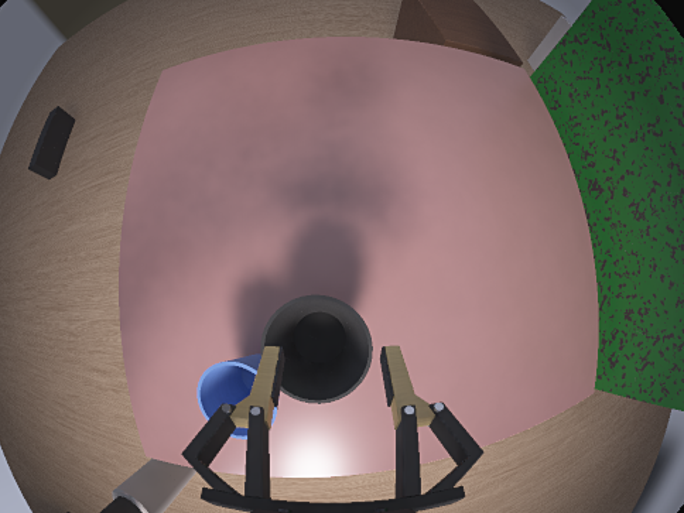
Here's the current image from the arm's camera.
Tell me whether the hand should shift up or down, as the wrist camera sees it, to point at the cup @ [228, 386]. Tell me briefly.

Camera frame says down.

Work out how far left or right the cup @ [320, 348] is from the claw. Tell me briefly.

Something like 12 mm left.

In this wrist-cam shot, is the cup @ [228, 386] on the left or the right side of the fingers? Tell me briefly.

Left, I think.

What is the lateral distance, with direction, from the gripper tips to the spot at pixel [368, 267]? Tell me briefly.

40 mm right.

